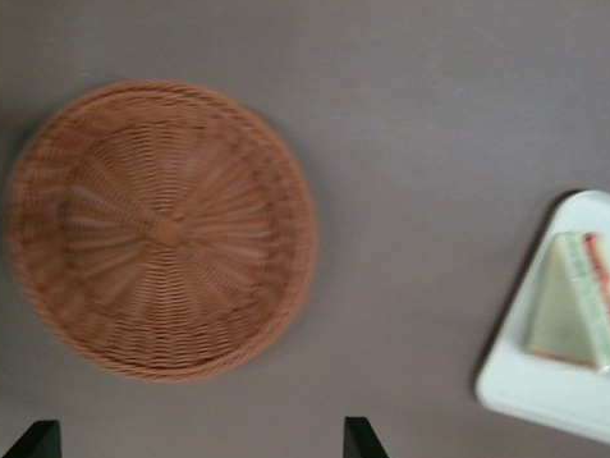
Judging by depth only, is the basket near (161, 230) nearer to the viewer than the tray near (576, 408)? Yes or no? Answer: yes
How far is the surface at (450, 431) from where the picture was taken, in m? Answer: 0.591 meters
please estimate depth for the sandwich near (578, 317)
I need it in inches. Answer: 22.0 inches
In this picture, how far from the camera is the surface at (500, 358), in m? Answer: 0.579 meters
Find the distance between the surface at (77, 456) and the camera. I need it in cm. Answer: 55.2 centimeters
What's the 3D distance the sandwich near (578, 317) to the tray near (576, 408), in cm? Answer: 12.2 centimeters
